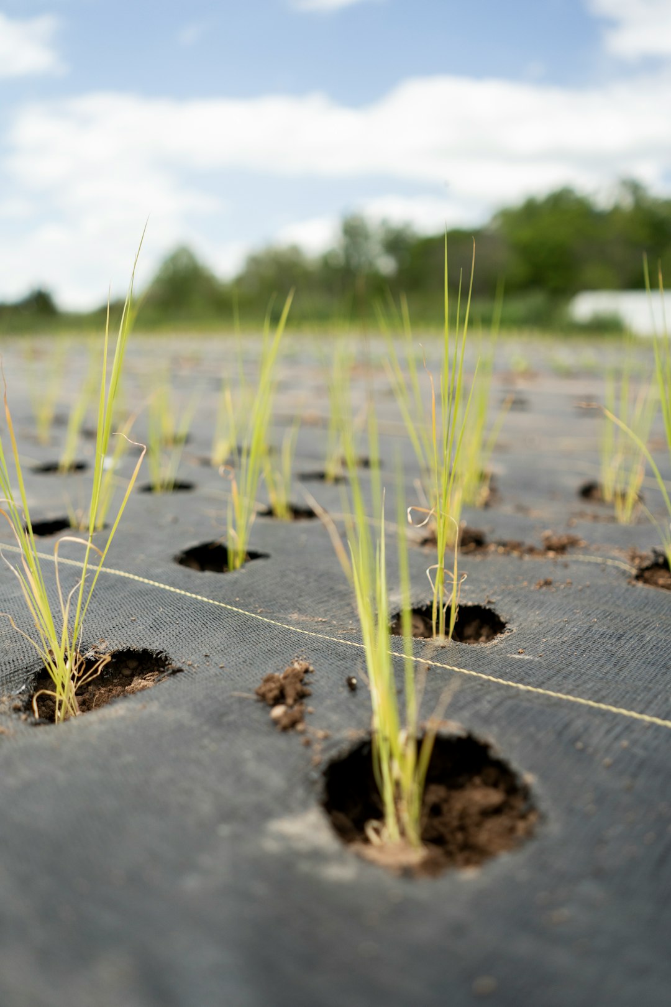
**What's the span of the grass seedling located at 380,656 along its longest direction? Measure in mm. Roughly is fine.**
210 mm

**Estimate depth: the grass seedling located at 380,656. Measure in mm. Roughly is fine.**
432 mm

